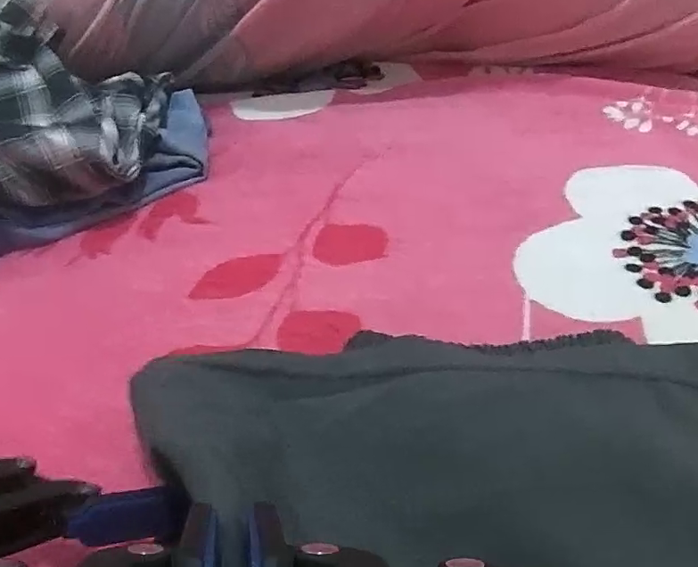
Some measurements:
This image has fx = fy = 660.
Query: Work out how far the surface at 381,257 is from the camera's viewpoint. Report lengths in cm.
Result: 38.7 centimetres
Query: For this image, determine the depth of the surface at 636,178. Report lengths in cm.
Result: 44.0 centimetres
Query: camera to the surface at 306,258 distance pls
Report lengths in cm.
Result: 39.2 centimetres
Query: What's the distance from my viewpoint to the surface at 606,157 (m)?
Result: 0.468 metres
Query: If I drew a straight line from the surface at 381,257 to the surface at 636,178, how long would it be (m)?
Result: 0.203 metres
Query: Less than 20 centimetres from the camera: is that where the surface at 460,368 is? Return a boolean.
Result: false
